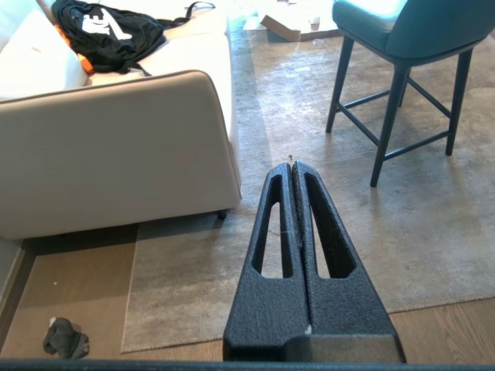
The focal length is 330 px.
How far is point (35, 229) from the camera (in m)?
1.11
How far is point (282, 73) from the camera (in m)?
1.88
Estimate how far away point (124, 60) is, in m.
1.26
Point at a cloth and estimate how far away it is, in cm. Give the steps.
Location: (65, 338)
Endpoints: (47, 332), (89, 347)
Span in the image = sqrt((89 - 47)^2 + (347 - 332)^2) = 45 px
True span ≈ 13.4 cm
Depth = focal length * true span / span in the image = 330 * 13.4 / 45 = 98.3 cm
